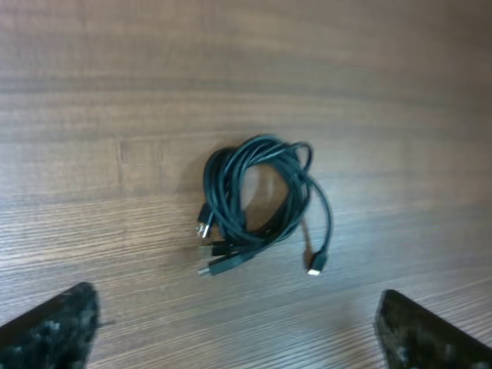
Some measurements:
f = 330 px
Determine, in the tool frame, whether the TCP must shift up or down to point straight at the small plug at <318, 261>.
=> down
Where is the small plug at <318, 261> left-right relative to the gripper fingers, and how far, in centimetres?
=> right 8.4 cm
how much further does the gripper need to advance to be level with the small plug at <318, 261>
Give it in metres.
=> approx. 0.223 m
